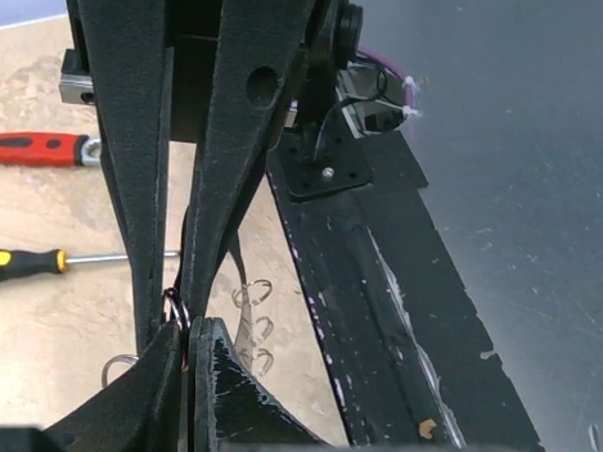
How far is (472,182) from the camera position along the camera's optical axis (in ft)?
1.555

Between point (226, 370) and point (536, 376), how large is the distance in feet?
1.088

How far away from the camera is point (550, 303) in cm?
41.4

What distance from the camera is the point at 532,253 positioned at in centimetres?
43.7

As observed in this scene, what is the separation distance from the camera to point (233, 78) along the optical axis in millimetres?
124

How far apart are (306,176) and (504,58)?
240 millimetres

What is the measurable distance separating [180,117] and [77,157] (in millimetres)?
380

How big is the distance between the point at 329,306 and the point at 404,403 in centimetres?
8.4

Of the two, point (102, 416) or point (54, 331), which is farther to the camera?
point (54, 331)

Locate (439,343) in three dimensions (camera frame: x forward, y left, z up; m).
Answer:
(0.394, -0.093, -0.081)

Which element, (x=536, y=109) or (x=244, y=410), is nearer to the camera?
(x=244, y=410)

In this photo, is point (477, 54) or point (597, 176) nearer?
point (597, 176)

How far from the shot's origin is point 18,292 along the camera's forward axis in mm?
409

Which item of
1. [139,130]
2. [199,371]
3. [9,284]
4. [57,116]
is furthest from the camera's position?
[57,116]

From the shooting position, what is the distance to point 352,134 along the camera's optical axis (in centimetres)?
50.4

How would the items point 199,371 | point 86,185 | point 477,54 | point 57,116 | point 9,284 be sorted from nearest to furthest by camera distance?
point 199,371
point 9,284
point 86,185
point 57,116
point 477,54

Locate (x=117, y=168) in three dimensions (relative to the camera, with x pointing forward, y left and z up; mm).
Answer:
(129, 45, 14)

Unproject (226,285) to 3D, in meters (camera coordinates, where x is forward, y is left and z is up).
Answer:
(0.420, 0.058, -0.046)

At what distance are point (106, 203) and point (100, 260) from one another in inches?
2.38

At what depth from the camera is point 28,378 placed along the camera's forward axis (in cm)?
37.0

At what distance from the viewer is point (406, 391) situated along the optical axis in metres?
0.377

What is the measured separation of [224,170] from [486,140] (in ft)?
1.354

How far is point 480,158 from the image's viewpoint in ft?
1.607
